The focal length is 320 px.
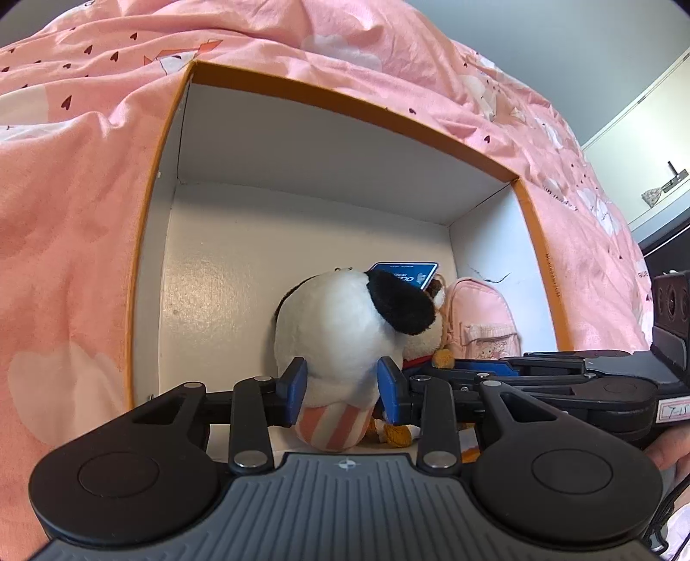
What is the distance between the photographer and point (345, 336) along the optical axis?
15.9 centimetres

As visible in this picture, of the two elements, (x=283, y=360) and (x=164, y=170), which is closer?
(x=164, y=170)

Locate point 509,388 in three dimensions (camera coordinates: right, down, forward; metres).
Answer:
(0.052, 0.032, 0.090)

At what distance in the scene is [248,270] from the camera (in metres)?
0.230

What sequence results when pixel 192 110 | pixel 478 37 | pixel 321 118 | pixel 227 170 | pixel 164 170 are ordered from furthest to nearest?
pixel 478 37, pixel 227 170, pixel 321 118, pixel 192 110, pixel 164 170

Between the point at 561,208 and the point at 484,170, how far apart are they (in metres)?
0.208

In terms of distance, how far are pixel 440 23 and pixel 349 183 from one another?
71.58 inches

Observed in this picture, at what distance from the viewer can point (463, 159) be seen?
0.248 meters

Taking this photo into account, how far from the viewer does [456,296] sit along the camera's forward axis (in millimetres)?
259

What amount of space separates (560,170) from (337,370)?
85.9cm

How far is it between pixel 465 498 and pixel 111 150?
0.938ft

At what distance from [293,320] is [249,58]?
12.36 inches

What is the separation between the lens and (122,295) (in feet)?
0.579

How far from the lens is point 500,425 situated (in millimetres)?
68

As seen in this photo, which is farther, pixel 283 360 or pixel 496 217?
pixel 496 217

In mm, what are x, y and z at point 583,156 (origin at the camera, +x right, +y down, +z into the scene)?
(1001, -559, 1002)

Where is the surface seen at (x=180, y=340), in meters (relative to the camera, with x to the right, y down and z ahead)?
(-0.109, 0.034, 0.189)

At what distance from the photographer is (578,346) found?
287 millimetres

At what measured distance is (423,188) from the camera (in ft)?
0.936

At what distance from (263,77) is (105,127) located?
0.470ft

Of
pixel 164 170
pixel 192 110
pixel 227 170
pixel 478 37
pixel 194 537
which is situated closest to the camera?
pixel 194 537

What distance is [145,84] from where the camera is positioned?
9.02 inches

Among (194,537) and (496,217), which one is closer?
(194,537)
